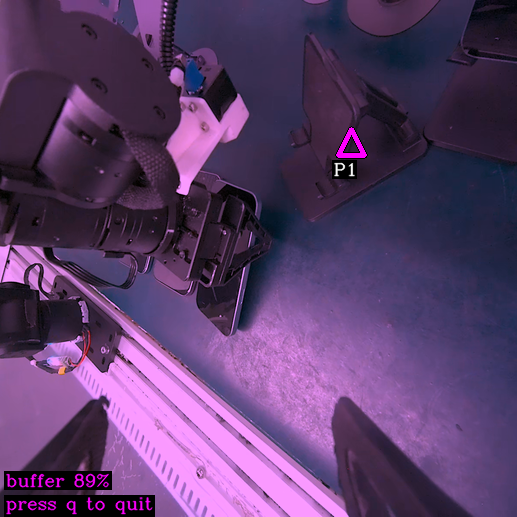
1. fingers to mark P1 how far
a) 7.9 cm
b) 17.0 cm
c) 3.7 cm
b
